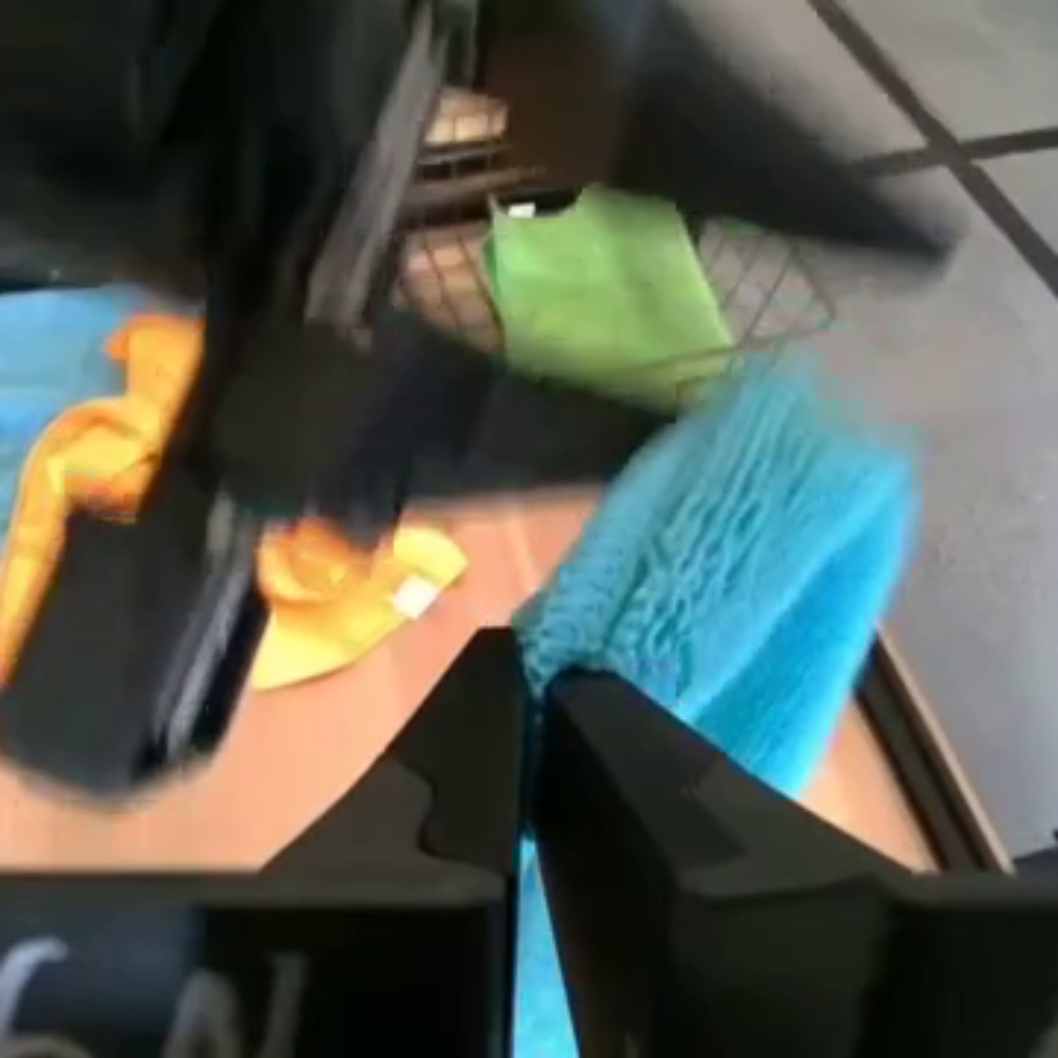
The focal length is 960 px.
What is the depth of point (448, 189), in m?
0.725
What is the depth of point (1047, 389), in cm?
174.4
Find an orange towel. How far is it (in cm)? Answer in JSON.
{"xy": [345, 592], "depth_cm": 55.0}
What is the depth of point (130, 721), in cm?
10.6
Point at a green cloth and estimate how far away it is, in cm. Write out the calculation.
Location: (612, 324)
Edges: (503, 327), (702, 276)
Span in the image = √((702 − 503)² + (327 − 276)²) = 205 px
Actual span ≈ 13.2 cm
Depth = focal length × actual span ÷ span in the image = 960 × 13.2 ÷ 205 = 61.8 cm
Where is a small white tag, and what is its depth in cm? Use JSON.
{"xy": [418, 592], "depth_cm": 55.4}
